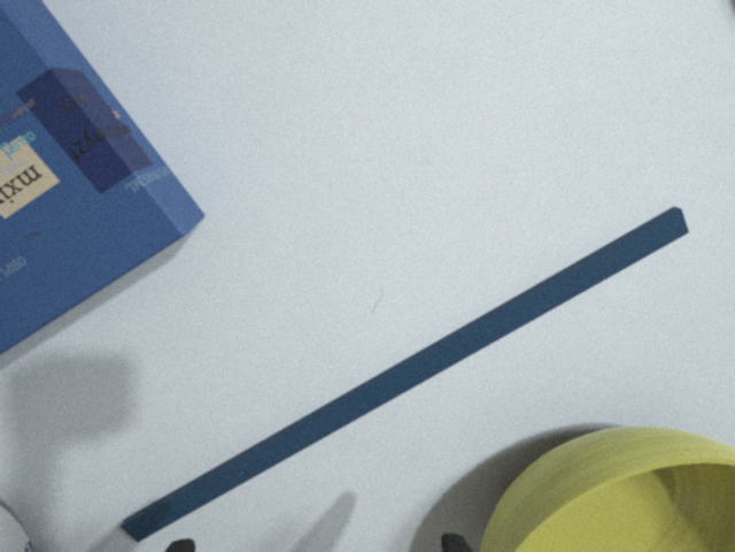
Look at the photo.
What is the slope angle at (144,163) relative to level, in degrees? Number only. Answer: 90
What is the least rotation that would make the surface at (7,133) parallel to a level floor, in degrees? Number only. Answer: 0
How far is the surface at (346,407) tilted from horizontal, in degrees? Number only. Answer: 1
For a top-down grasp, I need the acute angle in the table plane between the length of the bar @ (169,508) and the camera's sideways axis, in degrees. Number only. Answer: 30
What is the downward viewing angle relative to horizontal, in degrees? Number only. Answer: 69
